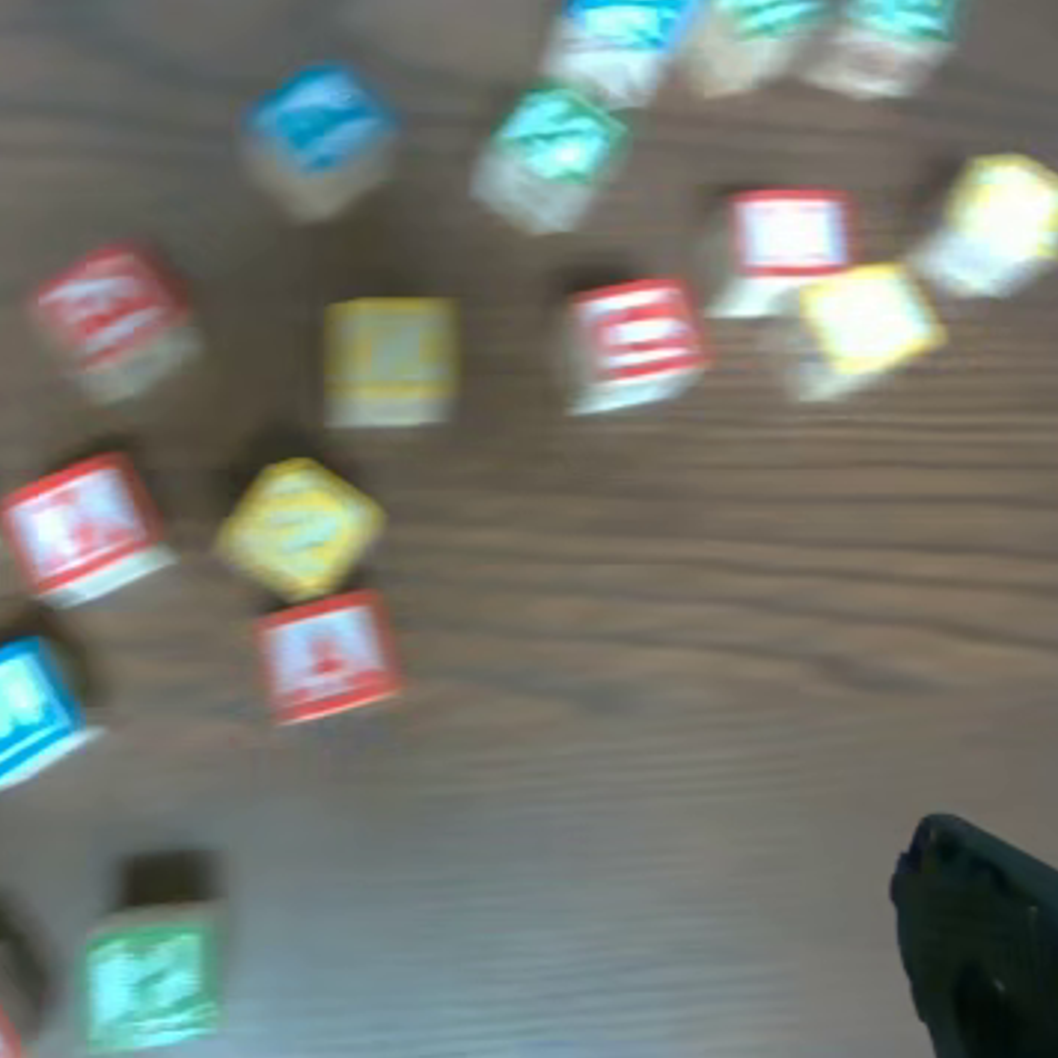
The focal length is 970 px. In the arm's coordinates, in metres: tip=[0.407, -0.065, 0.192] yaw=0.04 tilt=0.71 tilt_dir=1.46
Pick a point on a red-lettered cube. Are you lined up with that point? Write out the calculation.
Red-lettered cube: at (78, 518)
Where the gripper would land, going straight down: (337, 802)
Offset right in the picture ≈ -0.075 m
Offset up in the picture ≈ 0.075 m
Picture right, in the arm's axes = (cos(yaw), sin(yaw)) = (cos(0.04), sin(0.04)) = (0.999, 0.040)
Picture up, in the arm's axes = (-sin(yaw), cos(yaw)) = (-0.040, 0.999)
Move = offset right × picture right + offset up × picture up = -0.075 × (0.999, 0.040) + 0.075 × (-0.040, 0.999) = (-0.078, 0.072) m
New position = tip + move = (0.407, -0.065) + (-0.078, 0.072) = (0.329, 0.007) m
Distance to move = √((-0.078)² + 0.072²) = 0.106 m
Lined up (within 0.02 m)? 0.106 ≥ 0.02, so no
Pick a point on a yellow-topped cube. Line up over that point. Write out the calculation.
Yellow-topped cube: at (304, 527)
Where the gripper would land, going straight down: (337, 802)
Offset right in the picture ≈ -0.013 m
Offset up in the picture ≈ 0.076 m
Picture right, in the arm's axes = (cos(yaw), sin(yaw)) = (cos(0.04), sin(0.04)) = (0.999, 0.040)
Picture up, in the arm's axes = (-sin(yaw), cos(yaw)) = (-0.040, 0.999)
Move = offset right × picture right + offset up × picture up = -0.013 × (0.999, 0.040) + 0.076 × (-0.040, 0.999) = (-0.016, 0.075) m
New position = tip + move = (0.407, -0.065) + (-0.016, 0.075) = (0.391, 0.010) m
Distance to move = √((-0.016)² + 0.075²) = 0.077 m
Already lined up (within 0.02 m)? 0.077 ≥ 0.02, so no
